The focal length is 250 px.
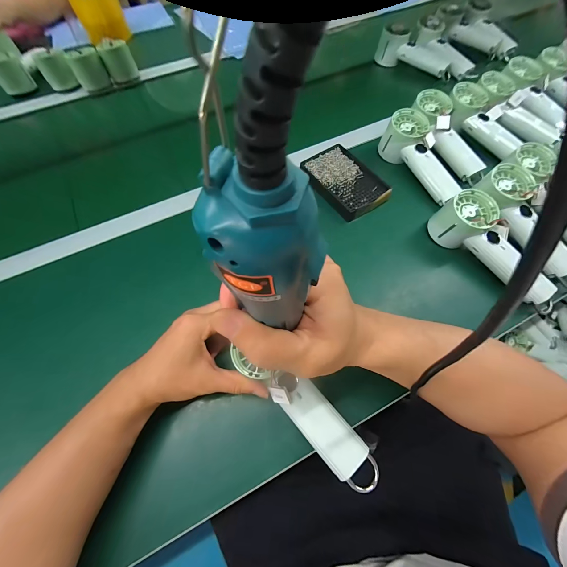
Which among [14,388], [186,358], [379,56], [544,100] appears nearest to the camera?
[186,358]

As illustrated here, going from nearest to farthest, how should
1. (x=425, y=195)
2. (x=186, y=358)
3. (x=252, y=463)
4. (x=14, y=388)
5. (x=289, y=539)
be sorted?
(x=186, y=358), (x=252, y=463), (x=289, y=539), (x=425, y=195), (x=14, y=388)

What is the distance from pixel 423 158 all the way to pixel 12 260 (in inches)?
28.62

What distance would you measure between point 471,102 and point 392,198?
246 mm

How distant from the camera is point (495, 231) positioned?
0.355 metres

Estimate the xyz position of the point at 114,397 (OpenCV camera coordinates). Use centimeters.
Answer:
(-15.9, 10.8, 23.6)

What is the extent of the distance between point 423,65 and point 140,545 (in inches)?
38.50

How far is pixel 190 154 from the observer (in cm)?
60.5

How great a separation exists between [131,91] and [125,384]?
72.3cm

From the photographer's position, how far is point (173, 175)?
62.6 centimetres

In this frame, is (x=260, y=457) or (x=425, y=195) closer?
(x=260, y=457)

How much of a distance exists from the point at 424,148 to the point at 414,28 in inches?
16.39

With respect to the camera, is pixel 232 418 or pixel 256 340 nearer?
pixel 256 340

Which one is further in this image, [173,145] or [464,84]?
[173,145]

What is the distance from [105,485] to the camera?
23.9 centimetres

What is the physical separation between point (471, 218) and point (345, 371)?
276mm

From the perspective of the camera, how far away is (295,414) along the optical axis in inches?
9.99

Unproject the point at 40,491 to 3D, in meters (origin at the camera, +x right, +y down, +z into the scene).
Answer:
(-0.201, 0.173, 0.208)

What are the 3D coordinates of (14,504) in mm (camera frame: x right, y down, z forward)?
(-218, 180, 204)

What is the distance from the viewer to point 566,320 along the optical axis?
0.705m

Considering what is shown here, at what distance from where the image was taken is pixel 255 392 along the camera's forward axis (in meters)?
0.255

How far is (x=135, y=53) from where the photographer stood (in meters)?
0.589

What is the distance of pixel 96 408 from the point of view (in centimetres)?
23.5
